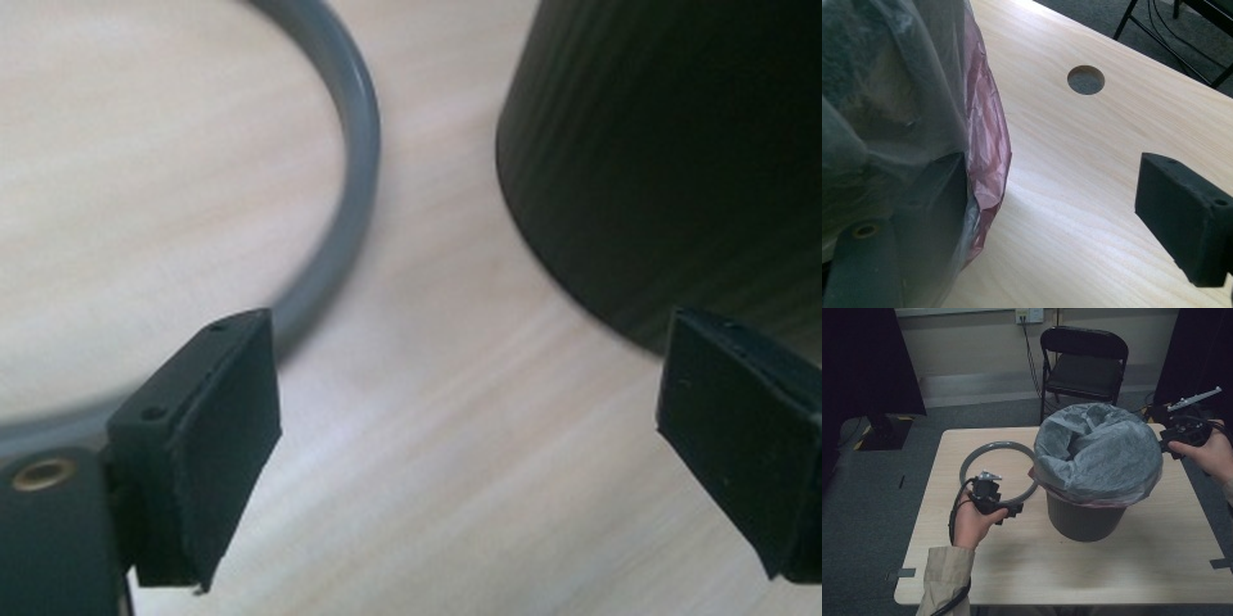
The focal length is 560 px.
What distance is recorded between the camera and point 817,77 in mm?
115

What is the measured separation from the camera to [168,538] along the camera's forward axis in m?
0.07

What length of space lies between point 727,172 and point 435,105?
0.15 m

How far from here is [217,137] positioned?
0.749ft

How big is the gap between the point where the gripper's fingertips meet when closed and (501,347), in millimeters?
100

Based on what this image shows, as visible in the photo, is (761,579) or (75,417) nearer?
(75,417)

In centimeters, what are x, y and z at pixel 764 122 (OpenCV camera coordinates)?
(8.2, -4.3, 12.8)

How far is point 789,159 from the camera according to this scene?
0.13 metres

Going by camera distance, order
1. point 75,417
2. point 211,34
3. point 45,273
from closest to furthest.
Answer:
point 75,417, point 45,273, point 211,34

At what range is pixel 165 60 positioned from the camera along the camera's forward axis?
0.790 ft

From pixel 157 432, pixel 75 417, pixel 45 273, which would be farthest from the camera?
pixel 45 273

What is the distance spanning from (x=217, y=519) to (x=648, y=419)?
178 millimetres

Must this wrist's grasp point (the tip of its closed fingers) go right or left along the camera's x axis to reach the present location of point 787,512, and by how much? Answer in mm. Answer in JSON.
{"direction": "right", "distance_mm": 36}

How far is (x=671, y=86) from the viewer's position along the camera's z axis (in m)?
0.14

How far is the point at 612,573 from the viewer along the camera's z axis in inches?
7.19

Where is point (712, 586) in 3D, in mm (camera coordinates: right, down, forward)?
(103, 95, 187)

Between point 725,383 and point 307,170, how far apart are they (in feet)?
0.61

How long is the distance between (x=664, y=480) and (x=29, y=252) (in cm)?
23.8

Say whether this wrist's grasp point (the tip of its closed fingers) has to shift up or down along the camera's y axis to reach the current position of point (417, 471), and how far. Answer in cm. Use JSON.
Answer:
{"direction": "down", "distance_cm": 4.7}

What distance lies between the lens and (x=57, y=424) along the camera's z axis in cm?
16.5

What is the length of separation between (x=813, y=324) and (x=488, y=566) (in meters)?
0.13

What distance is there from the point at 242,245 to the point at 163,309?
37 mm

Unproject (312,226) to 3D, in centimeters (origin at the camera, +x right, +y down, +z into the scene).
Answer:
(-3.9, -3.2, 21.9)

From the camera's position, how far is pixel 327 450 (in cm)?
18.3

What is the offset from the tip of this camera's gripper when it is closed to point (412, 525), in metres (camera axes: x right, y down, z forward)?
(-0.010, 0.062, 0.064)

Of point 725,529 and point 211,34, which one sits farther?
point 211,34

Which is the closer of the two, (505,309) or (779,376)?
(779,376)
